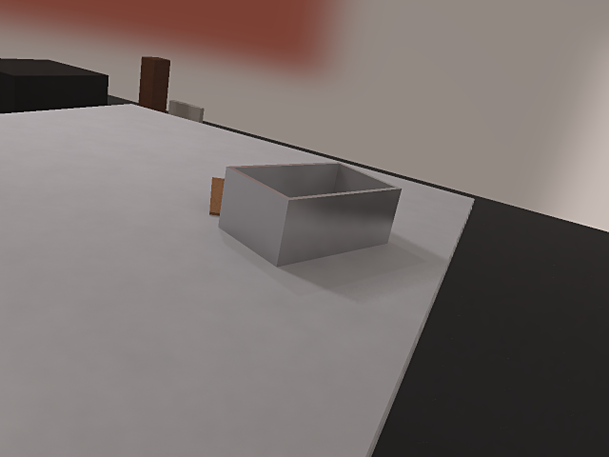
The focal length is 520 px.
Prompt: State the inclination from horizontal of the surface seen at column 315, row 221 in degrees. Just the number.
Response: 90

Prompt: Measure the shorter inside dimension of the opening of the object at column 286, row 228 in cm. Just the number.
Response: 12.6

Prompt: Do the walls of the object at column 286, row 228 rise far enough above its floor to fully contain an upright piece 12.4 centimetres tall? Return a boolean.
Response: False

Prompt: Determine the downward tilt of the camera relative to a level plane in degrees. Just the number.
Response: 21

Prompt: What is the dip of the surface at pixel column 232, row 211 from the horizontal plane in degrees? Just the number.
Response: 90

